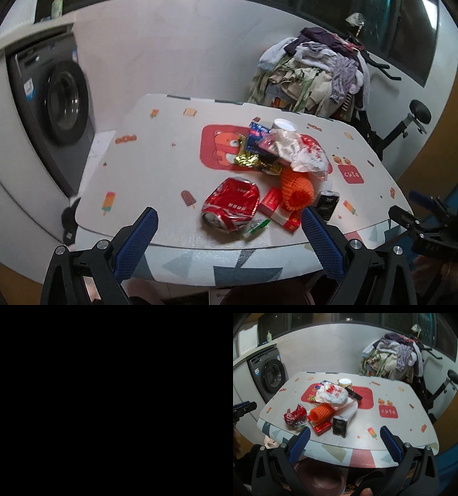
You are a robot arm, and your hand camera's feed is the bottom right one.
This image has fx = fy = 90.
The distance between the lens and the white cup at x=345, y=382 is forty-four centimetres.
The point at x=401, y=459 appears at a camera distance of five centimetres.
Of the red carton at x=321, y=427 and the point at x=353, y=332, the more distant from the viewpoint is the point at x=353, y=332.
